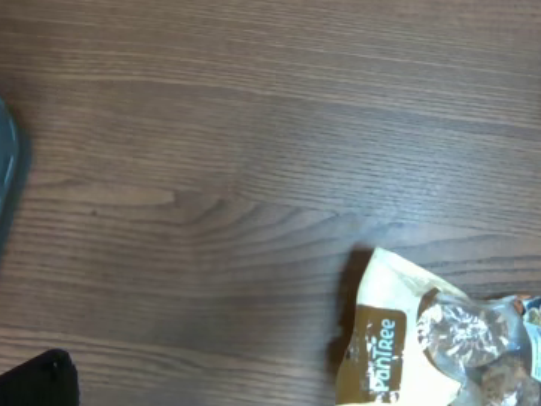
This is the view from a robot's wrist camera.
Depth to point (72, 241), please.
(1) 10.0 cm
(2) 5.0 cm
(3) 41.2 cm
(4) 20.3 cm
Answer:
3
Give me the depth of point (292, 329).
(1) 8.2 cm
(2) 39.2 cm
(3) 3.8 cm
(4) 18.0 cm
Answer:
2
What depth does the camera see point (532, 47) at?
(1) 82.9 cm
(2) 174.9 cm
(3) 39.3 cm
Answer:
3
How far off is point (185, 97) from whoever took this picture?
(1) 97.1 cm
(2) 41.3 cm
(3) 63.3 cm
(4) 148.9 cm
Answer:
2
